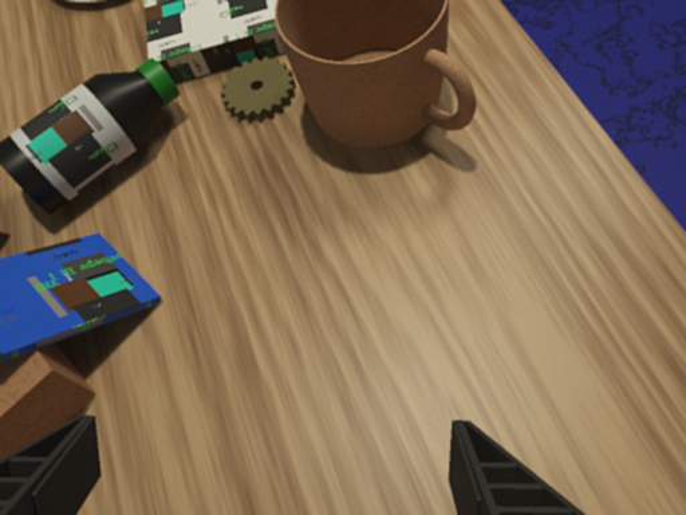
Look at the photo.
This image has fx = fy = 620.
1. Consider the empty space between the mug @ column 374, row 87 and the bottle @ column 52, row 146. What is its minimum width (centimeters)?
8.4 cm
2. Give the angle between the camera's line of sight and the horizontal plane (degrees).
61°
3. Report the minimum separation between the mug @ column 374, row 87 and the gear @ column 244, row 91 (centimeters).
1.3 cm
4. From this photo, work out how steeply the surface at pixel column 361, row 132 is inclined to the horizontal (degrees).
82°
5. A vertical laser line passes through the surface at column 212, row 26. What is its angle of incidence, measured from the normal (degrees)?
0°
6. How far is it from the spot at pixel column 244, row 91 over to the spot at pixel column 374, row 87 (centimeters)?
12.4 cm
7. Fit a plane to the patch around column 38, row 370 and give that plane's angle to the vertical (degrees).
89°
